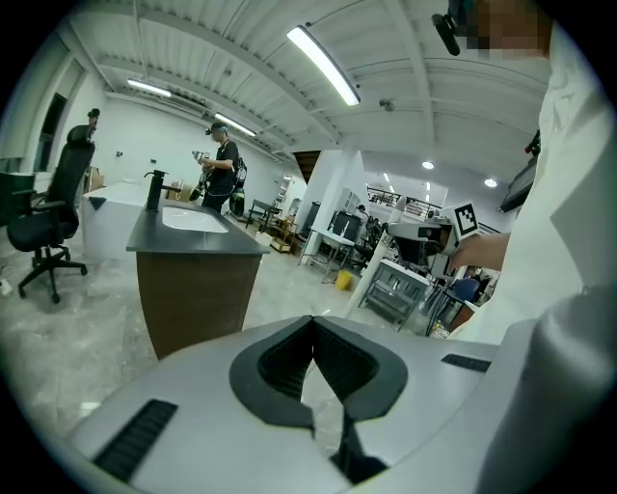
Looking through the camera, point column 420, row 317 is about 215cm away.
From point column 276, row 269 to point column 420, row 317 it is 275cm.
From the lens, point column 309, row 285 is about 215cm away.
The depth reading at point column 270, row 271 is 207cm.
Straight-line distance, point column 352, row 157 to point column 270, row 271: 274cm.
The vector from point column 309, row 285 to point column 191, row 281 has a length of 184cm.
